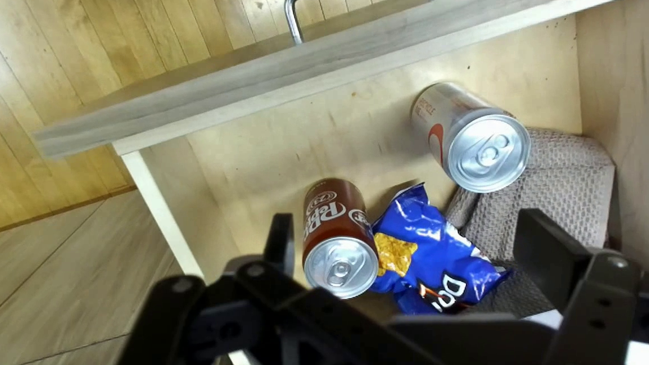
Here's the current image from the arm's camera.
how much farther the point at [225, 20] is than the open drawer located at [278, 146]:
24.2 in.
the Dr Pepper can located at [332, 219] to the blue chip bag located at [437, 253] straight line:
4.1 in.
the point at [145, 72] depth (from camera):
40.4 in.
the point at [587, 112] distance to camera:
14.0 in.
